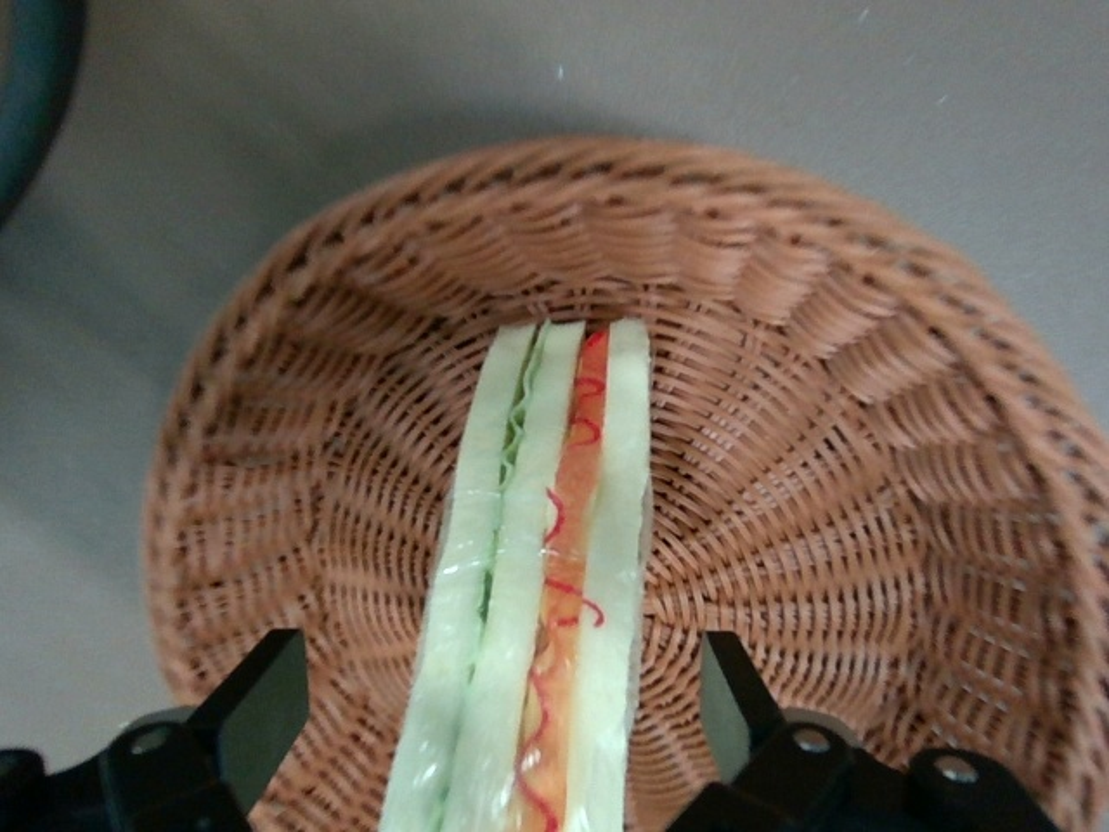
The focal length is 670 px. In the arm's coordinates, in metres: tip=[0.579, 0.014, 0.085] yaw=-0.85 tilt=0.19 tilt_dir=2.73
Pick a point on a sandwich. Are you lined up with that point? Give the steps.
Sandwich: pixel (539, 590)
Where the gripper would land: (509, 640)
Error right in the picture ≈ 0.008 m
Error up in the picture ≈ 0.013 m
Picture right, in the arm's axes = (cos(yaw), sin(yaw)) = (cos(-0.85), sin(-0.85)) = (0.660, -0.751)
Picture up, in the arm's axes = (-sin(yaw), cos(yaw)) = (0.751, 0.660)
Move = error right × picture right + error up × picture up = 0.008 × (0.660, -0.751) + 0.013 × (0.751, 0.660) = (0.015, 0.003) m
Target = tip + move = (0.579, 0.014) + (0.015, 0.003) = (0.594, 0.017) m
Distance to move = √(0.015² + 0.003²) = 0.015 m
Lined up (within 0.02 m)? 0.015 < 0.02, so yes
